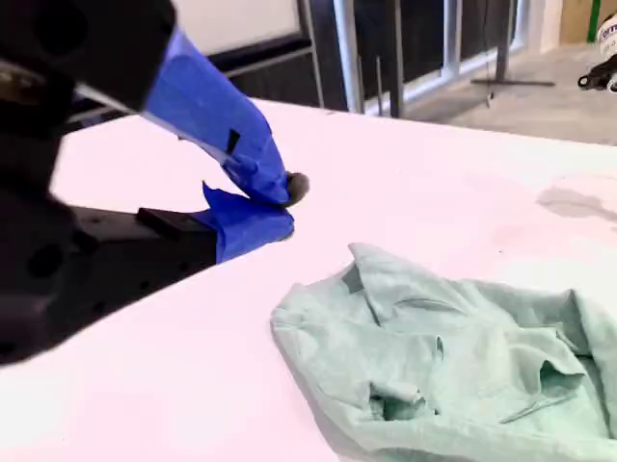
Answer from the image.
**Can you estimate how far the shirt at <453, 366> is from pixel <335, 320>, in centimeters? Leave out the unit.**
5.8

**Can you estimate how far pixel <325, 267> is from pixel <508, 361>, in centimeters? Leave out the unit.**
10.8

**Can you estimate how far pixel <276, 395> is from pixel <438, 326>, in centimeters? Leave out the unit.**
7.5

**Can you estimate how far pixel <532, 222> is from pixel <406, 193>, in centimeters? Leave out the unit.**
7.9

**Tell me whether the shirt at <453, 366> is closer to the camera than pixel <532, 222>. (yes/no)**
Yes

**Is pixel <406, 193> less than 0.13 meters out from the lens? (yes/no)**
No

